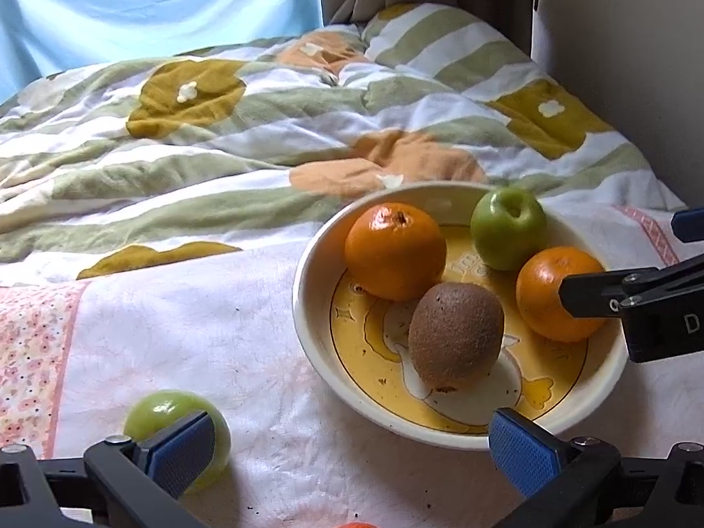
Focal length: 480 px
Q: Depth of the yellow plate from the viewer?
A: 11.0 inches.
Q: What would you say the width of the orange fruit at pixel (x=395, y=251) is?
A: 2.3 inches.
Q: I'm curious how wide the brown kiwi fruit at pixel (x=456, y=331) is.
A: 1.9 inches.
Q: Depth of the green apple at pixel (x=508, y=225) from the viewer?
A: 10.9 inches.
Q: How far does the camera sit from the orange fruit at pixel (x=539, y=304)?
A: 10.0 inches.
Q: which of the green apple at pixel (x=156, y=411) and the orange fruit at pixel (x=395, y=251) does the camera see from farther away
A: The orange fruit.
